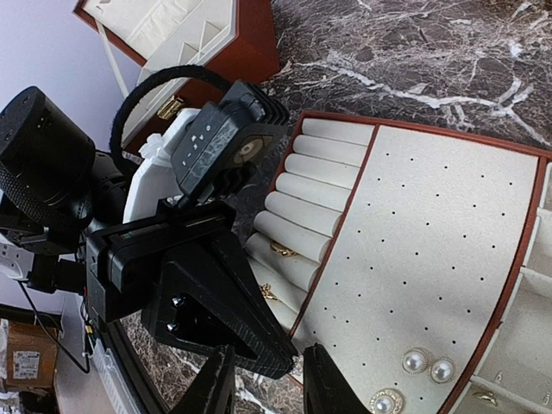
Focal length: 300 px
Need depth of the surface at (259, 379) from the camera. Answer in cm.
Answer:
18.6 centimetres.
Check the photo: how much farther is the surface at (313, 104) than the surface at (320, 166)? Answer in cm.
Answer:
5.1 centimetres.
Please tell me the depth of the surface at (11, 183) as seen from the camera. Answer in cm.
Answer:
12.4 centimetres.
What's the z-distance of the surface at (169, 367) from the camera? Answer in cm.
Answer:
25.9 centimetres.
